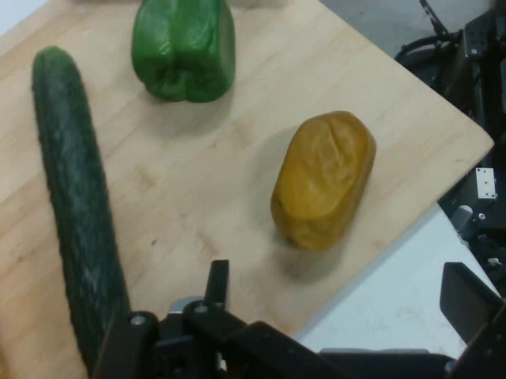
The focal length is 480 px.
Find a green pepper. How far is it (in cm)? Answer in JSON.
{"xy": [183, 50], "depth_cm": 31.7}
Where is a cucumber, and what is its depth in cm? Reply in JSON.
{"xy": [75, 214], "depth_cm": 30.4}
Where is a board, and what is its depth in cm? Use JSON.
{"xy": [198, 181], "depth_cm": 34.3}
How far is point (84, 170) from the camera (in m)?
0.32
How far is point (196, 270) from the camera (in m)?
0.32
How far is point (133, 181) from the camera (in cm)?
34.9
